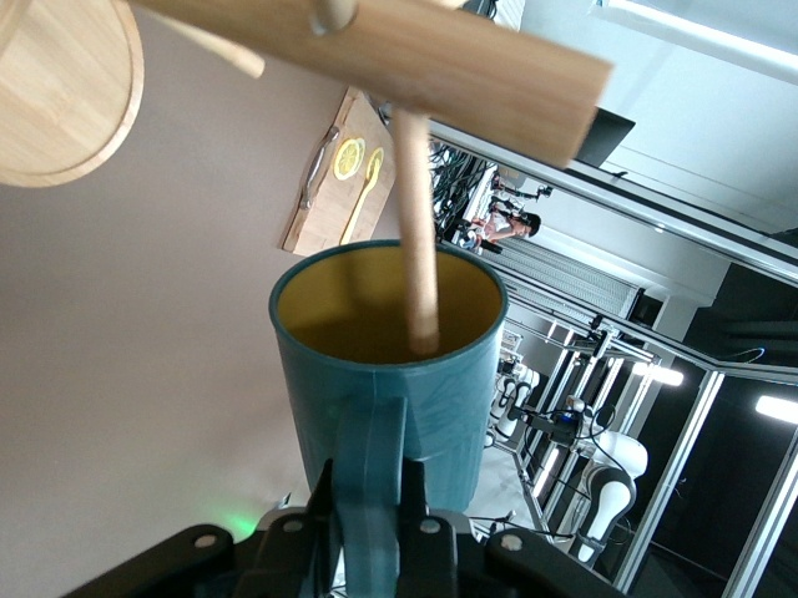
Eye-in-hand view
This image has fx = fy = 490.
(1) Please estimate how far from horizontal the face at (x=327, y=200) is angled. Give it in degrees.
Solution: 1
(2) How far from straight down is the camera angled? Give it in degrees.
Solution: 80
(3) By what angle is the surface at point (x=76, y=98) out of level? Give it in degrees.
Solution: 0
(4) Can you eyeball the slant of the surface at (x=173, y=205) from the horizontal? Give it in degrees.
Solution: 0
